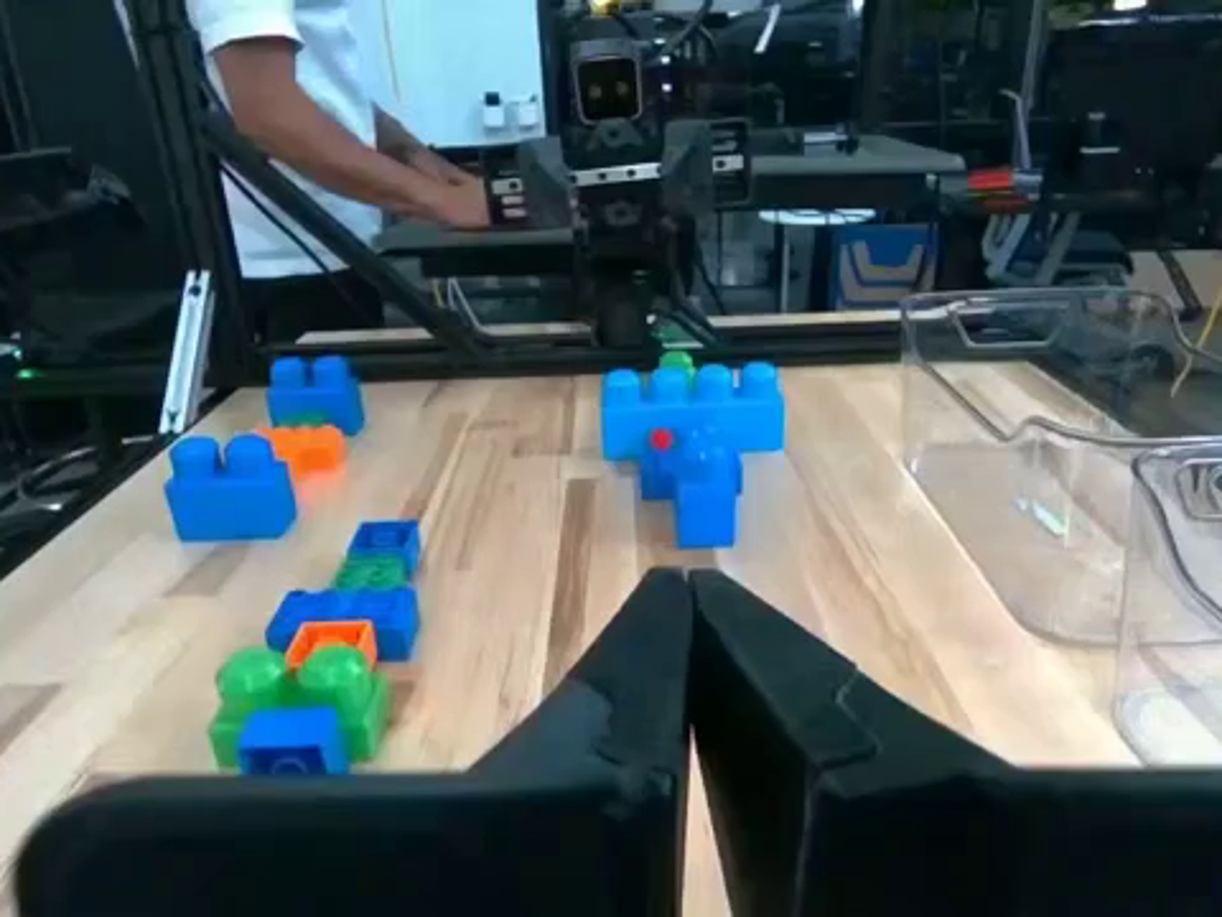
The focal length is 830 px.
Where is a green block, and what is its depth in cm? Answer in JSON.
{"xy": [332, 678], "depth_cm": 32.6}
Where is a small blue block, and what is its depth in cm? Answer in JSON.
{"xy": [230, 497], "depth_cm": 48.2}
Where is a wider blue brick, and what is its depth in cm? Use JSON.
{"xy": [314, 390], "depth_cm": 63.3}
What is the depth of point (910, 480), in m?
0.538
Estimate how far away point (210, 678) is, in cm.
37.9
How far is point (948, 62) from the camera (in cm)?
362.8
